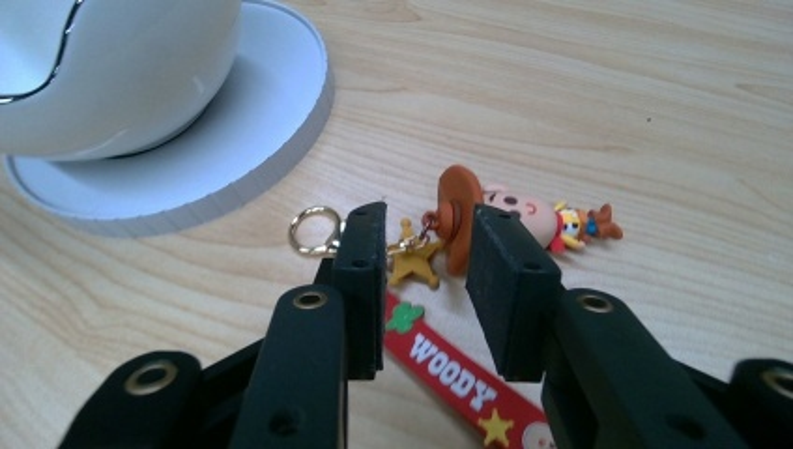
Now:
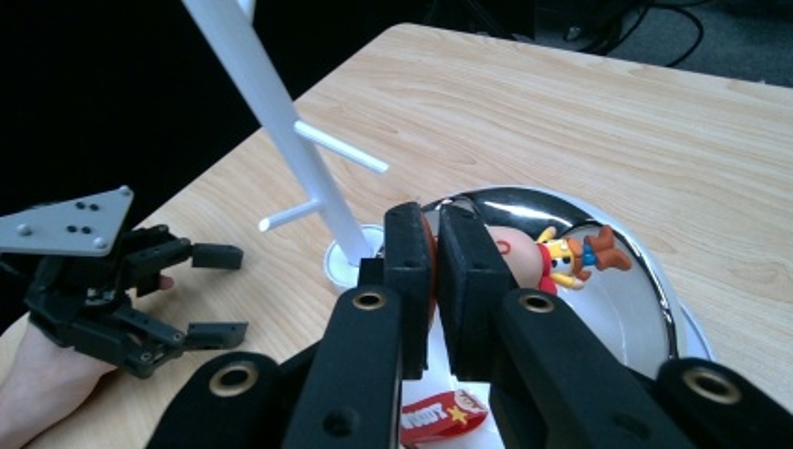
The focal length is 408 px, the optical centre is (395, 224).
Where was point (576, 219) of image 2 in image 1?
moved
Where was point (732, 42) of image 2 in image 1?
out of view
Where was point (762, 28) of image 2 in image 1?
out of view
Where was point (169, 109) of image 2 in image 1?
out of view
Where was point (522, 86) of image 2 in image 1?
out of view
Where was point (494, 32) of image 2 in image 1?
out of view
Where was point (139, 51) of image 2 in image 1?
out of view
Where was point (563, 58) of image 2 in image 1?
out of view
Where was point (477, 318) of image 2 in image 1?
on the gripper
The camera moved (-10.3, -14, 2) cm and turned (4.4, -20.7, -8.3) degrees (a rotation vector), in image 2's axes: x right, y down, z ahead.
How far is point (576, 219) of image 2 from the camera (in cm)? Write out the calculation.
In image 1: it moved, so can't triangulate
Estimated depth ≈ 15.3 cm
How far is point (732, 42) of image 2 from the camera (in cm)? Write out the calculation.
In image 1: out of view, so can't triangulate
Estimated depth ≈ 122.0 cm
